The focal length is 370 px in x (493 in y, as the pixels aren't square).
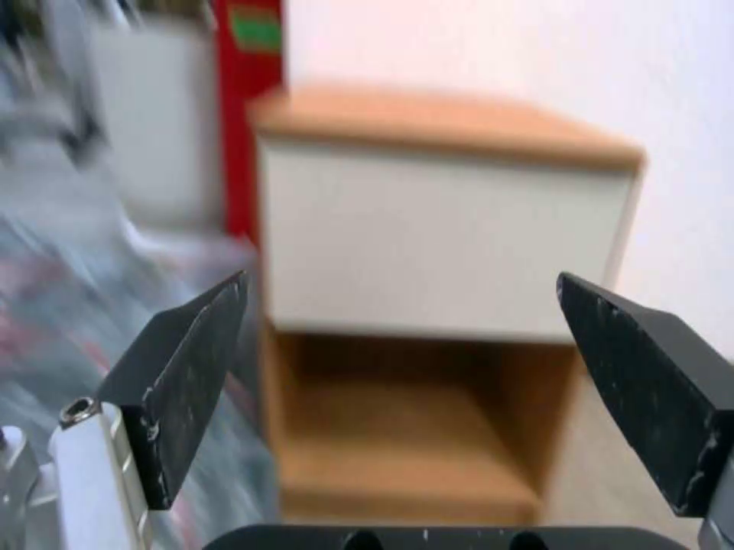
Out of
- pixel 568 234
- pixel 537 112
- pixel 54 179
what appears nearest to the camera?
pixel 568 234

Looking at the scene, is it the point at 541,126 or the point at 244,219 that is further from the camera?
the point at 244,219

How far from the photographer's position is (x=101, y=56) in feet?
2.88

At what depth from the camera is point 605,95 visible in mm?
675

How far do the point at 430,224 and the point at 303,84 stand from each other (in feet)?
1.35

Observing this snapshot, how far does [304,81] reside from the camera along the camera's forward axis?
67.4cm

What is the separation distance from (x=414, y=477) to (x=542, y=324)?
25.7 centimetres

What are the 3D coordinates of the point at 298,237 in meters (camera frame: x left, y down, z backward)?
(0.068, -0.028, -0.379)

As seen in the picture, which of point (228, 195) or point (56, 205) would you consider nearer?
point (228, 195)

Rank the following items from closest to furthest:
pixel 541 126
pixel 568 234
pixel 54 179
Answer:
pixel 568 234 < pixel 541 126 < pixel 54 179

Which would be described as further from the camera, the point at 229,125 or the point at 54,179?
the point at 54,179

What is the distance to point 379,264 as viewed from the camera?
1.281 feet

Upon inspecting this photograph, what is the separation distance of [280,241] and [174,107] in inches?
27.11

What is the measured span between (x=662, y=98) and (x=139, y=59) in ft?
3.55

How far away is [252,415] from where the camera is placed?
0.53m

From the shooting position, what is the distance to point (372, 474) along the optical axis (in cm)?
54.6

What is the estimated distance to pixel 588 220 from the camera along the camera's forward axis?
37.8 cm

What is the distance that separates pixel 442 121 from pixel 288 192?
0.564 ft

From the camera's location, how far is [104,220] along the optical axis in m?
1.37

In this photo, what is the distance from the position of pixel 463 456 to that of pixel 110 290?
65.8 cm

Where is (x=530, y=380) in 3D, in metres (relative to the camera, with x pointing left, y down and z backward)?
(-0.254, 0.122, -0.577)

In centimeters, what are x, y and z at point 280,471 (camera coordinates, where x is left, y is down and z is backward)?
(12.1, 21.0, -53.2)

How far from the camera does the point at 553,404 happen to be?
50.5cm
